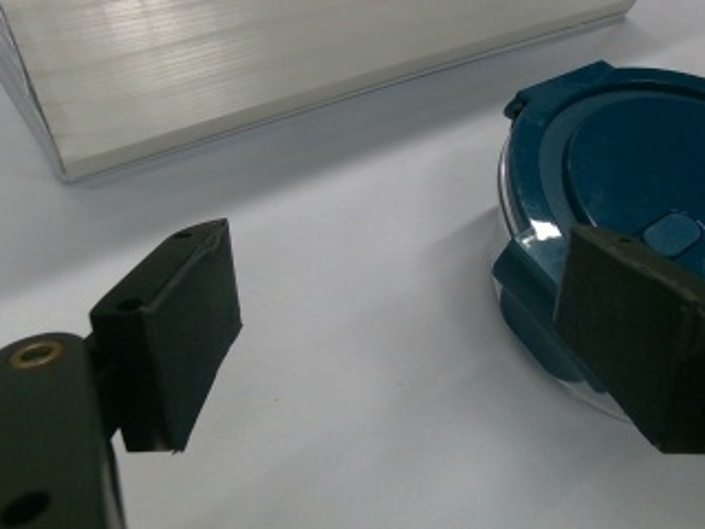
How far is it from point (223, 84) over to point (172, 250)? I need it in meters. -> The distance is about 0.186 m.
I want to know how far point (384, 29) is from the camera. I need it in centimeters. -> It's about 29.3 cm away.
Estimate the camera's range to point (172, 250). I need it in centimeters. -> It's 9.2 cm away.
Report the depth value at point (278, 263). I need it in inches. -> About 8.2 in from the camera.
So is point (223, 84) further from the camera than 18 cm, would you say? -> yes
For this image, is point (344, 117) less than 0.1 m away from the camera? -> no
